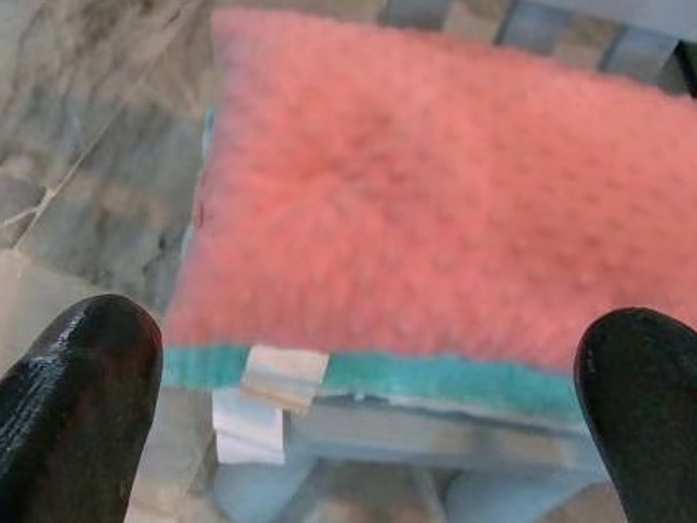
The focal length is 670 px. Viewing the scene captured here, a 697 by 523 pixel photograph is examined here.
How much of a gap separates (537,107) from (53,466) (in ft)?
1.387

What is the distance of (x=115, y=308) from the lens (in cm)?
9.4

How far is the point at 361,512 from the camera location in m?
0.752

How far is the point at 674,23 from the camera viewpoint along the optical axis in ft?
1.691

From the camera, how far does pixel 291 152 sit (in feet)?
1.294

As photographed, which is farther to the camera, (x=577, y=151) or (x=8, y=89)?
(x=8, y=89)

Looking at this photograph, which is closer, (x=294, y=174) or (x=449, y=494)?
(x=294, y=174)

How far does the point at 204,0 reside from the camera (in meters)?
1.095

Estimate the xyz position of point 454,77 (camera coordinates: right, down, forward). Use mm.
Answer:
(69, -119, 439)

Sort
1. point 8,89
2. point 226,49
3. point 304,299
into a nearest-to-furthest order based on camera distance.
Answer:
point 304,299, point 226,49, point 8,89

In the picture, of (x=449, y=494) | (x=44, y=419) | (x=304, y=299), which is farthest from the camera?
(x=449, y=494)

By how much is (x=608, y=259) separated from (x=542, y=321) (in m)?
0.056

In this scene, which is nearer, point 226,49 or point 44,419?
point 44,419

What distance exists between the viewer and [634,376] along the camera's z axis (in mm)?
89

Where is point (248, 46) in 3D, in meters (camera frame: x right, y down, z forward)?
(-0.066, -0.142, 0.445)

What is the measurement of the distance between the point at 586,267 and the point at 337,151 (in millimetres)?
162

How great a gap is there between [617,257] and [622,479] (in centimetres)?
33.6

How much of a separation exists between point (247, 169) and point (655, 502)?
33.3 centimetres

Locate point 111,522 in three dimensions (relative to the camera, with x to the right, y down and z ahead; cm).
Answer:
(-3.0, 3.3, 8.2)

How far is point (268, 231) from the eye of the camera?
0.374 metres

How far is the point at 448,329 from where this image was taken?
38.2 centimetres

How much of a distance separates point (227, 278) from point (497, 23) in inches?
12.23

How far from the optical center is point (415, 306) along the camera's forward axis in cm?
37.7
